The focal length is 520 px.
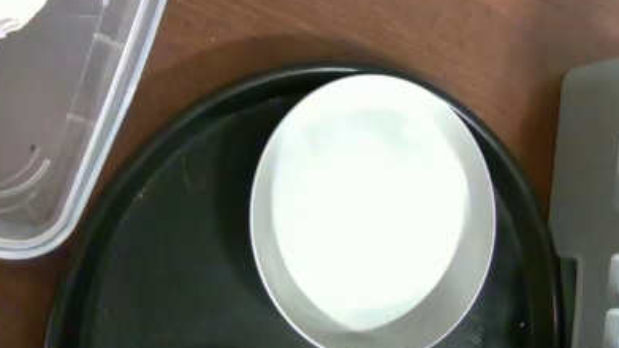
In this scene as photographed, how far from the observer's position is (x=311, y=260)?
0.33m

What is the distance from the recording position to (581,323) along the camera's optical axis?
37.6 cm

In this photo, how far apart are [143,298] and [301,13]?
0.21 m

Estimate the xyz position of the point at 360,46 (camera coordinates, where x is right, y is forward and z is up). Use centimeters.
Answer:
(3.7, 36.8, 9.0)

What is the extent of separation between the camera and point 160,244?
0.966 feet

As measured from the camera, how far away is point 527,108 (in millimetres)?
434

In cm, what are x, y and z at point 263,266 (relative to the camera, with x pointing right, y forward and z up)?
(-2.7, 31.0, -5.6)

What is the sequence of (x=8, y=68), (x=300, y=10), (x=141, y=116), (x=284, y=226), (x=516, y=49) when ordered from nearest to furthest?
(x=8, y=68) → (x=141, y=116) → (x=284, y=226) → (x=300, y=10) → (x=516, y=49)

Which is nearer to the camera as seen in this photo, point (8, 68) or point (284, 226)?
point (8, 68)

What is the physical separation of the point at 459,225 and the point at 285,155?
0.14 meters

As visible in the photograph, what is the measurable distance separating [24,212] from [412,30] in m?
0.28

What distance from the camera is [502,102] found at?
422 millimetres

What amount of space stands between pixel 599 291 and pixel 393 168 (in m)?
0.18

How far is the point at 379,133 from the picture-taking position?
1.185 feet

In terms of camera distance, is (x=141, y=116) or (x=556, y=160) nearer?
(x=141, y=116)

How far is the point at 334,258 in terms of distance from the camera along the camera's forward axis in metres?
0.34

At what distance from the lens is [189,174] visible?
0.30 m
